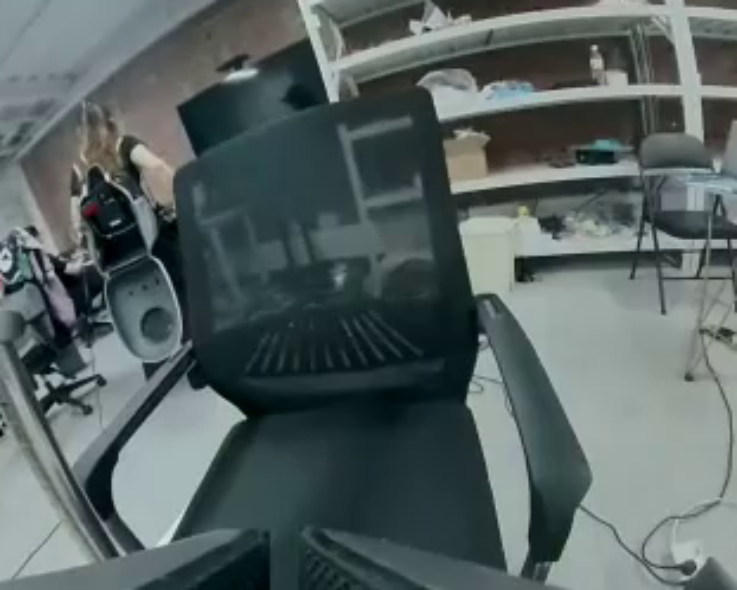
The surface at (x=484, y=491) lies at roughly 457 mm from the camera.
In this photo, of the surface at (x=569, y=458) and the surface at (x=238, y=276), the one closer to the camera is the surface at (x=569, y=458).
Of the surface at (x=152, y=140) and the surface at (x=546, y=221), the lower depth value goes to the surface at (x=546, y=221).
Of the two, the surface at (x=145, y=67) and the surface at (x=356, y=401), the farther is the surface at (x=145, y=67).
